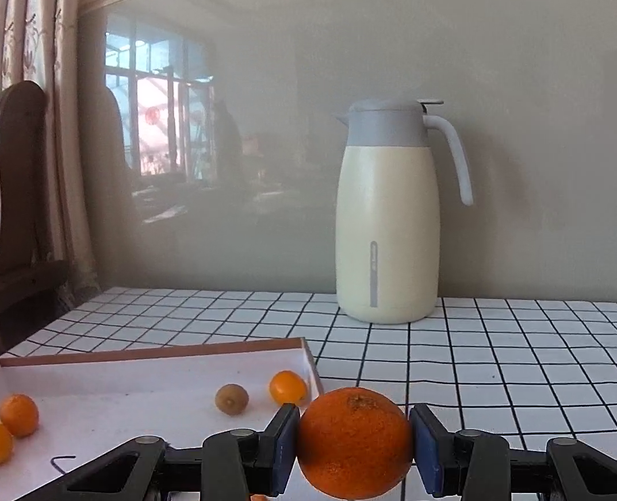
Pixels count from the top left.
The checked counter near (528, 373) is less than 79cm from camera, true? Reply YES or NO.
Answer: YES
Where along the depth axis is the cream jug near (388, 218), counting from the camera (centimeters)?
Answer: 49.0cm
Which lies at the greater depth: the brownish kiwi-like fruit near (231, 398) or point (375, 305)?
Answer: point (375, 305)
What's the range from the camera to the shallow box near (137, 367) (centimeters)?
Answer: 37.4cm
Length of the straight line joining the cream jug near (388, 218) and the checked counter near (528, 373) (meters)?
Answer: 0.232m
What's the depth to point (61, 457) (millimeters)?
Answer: 281mm
